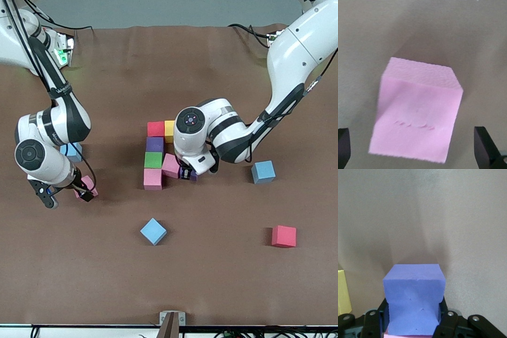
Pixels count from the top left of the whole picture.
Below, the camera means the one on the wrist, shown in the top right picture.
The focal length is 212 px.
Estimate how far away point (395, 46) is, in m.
0.204
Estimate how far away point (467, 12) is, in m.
0.200
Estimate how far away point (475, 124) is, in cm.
22.5
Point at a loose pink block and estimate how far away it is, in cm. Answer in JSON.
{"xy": [415, 116], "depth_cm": 15.6}
